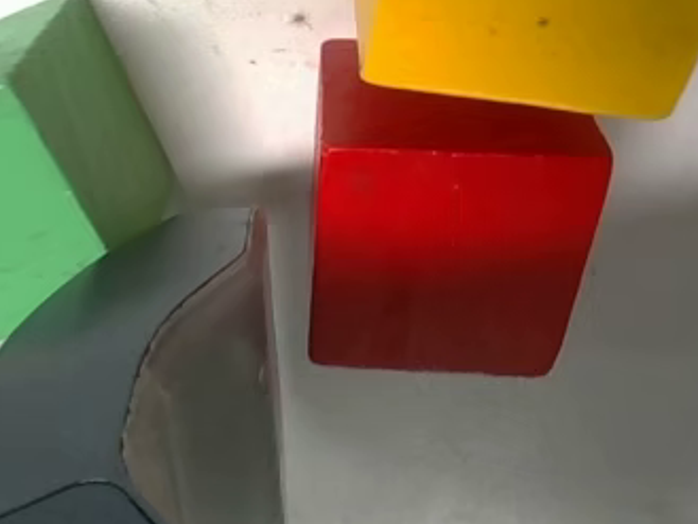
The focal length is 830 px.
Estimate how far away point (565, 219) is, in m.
0.12
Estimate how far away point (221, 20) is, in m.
0.14
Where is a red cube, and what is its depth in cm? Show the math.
Position in the image: (459, 206)
Endpoints: (318, 202), (599, 217)
Span in pixels = √((599 − 318)² + (217 − 202)²) = 281 px
Real span ≈ 3.9 cm
Distance from the camera = focal length × real span ÷ span in pixels = 830 × 3.9 ÷ 281 = 11.5 cm
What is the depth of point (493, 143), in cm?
11.3
